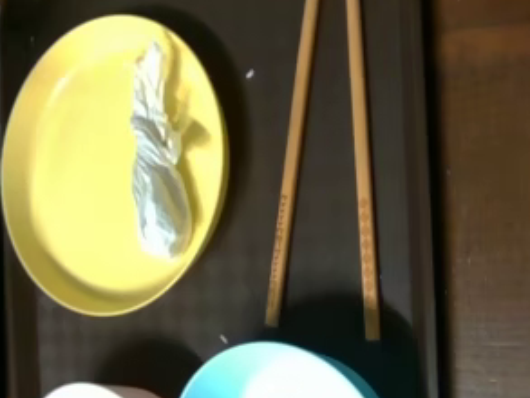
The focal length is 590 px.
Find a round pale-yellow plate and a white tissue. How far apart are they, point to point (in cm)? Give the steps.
Round pale-yellow plate: at (69, 145), depth ≈ 39.9 cm
White tissue: at (156, 181), depth ≈ 33.6 cm
Offset in the image plane ≈ 7.9 cm
Depth offset = 39.9 - 33.6 = 6.3 cm
Distance = sqrt(offset in the image plane^2 + depth offset^2) = sqrt(7.9^2 + 6.3^2) = 10.1 cm
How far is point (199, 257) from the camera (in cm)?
35.4
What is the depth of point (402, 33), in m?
0.290
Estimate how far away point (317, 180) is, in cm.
31.5
